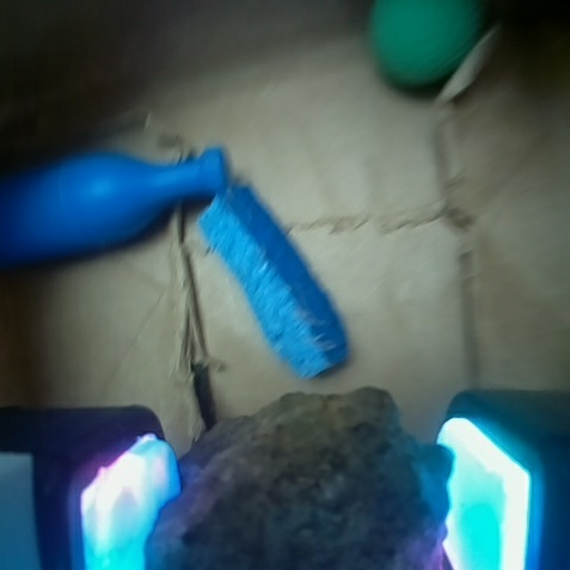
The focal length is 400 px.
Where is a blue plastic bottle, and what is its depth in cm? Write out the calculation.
Position in the image: (83, 203)
Edge pixels: (78, 155), (102, 249)
Size in the image = sqrt((102 - 78)^2 + (249 - 155)^2) = 97 px
Actual size ≈ 3.5 cm
Distance = focal length * actual size / size in the image = 400 * 3.5 / 97 = 14.4 cm
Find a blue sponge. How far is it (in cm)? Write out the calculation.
Position in the image: (300, 323)
Edge pixels: (222, 194), (328, 368)
Size in the image = sqrt((328 - 222)^2 + (368 - 194)^2) = 204 px
Actual size ≈ 6.8 cm
Distance = focal length * actual size / size in the image = 400 * 6.8 / 204 = 13.3 cm
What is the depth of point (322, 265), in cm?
15.5
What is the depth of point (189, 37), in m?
0.15
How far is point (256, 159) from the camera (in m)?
0.16
